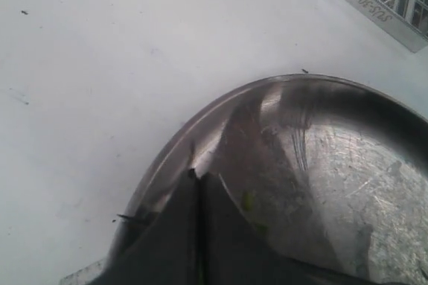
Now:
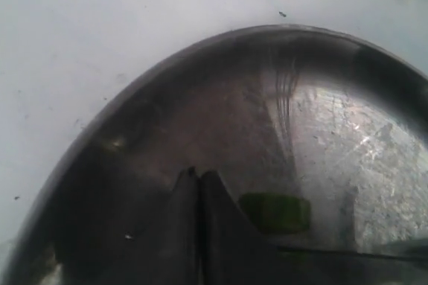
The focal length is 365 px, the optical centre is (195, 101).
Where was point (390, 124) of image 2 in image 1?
[399, 162]
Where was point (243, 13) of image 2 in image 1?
[273, 71]
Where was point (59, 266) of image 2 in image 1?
hidden
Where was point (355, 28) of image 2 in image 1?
[366, 82]
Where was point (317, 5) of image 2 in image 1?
[333, 63]
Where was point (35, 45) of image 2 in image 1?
[120, 101]
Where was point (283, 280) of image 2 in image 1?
on the gripper
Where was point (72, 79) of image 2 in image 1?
[148, 127]
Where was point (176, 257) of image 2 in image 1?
on the gripper
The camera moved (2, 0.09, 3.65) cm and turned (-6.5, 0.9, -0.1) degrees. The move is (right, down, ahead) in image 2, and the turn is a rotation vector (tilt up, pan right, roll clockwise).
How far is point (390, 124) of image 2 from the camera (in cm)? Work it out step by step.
Match in image 1: (399, 162)
Lens distortion: small
Corrected for the turn = (399, 162) rotated by (6.5, -0.9, 0.1) degrees = (389, 120)
Shift in y = 120 - 124 = -4 px, too small to triangulate
Depth by eye ≈ 19.5 cm
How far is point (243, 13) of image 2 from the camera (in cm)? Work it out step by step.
Match in image 1: (273, 71)
Lens distortion: small
Corrected for the turn = (273, 71) rotated by (6.5, -0.9, 0.1) degrees = (268, 29)
Shift in x = 268 - 243 = 25 px
Pixels from centre = 268 - 195 = 73 px
Depth = (focal length * move right - pixels from centre * move ahead) / shift = (365 * 2 - 73 * 3.65) / 25 = (730 - 266.45) / 25 = 463.55 / 25 = 18.5 cm
